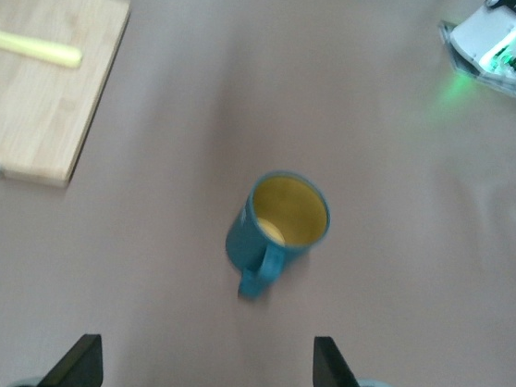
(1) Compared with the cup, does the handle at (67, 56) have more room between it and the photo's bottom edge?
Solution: Yes.
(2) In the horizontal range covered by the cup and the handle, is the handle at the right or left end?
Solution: Left.
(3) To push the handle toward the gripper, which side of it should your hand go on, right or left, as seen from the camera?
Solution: Left.
